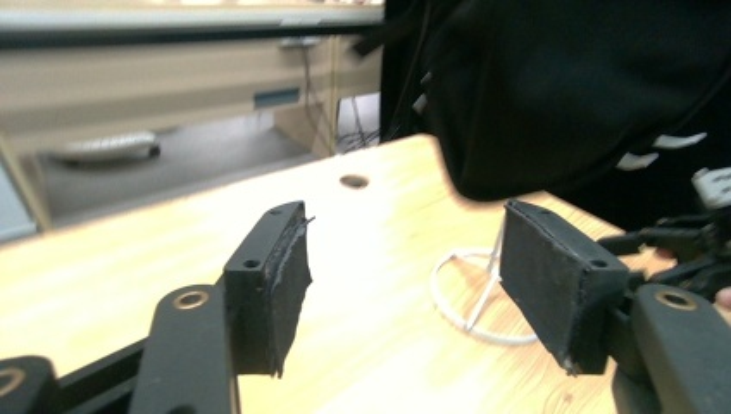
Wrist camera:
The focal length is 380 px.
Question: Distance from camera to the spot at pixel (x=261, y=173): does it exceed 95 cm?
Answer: yes

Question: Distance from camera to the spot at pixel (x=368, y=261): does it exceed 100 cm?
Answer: no

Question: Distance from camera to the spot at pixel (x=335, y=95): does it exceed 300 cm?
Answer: no

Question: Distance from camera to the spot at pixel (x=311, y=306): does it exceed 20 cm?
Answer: yes

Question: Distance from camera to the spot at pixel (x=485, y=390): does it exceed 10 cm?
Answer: yes

